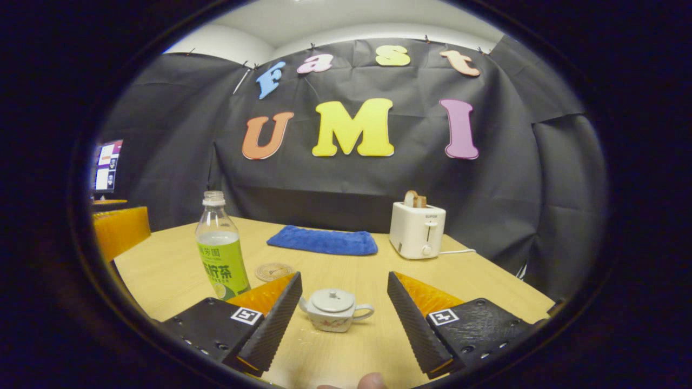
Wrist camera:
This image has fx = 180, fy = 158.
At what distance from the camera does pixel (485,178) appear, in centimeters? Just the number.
54.6

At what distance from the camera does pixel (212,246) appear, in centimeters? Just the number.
14.5

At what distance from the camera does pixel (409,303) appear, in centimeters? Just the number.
8.7

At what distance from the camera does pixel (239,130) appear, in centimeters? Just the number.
83.0

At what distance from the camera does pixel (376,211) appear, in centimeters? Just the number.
68.3

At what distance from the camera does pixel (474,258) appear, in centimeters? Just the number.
40.1

